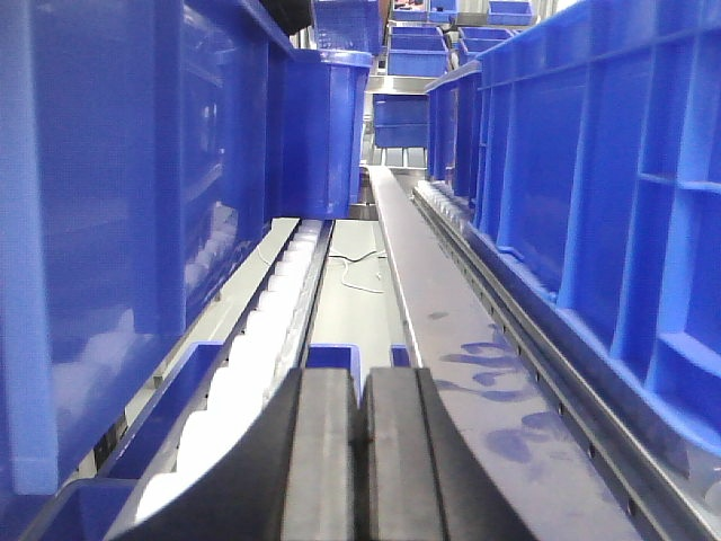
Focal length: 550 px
**Work out how far the spot at pixel [709, 316] is from the camera's viewpoint. Use m. Use a full sentence.**
Looking through the camera, the spot at pixel [709, 316] is about 0.206 m away.

**What distance is the spot at pixel [661, 175] from the camera at? Use m. Use a full sentence.**
The camera's distance to the spot at pixel [661, 175] comes out to 0.192 m.

**How far is the spot at pixel [497, 467] from me, looking through this camera? Use m. Tell me briefly.**
The spot at pixel [497, 467] sits 0.197 m from the camera.

**How far away does the spot at pixel [325, 392] sit from the point where this was shot? Use m. Use a full sentence.**
The spot at pixel [325, 392] is at a depth of 0.094 m.

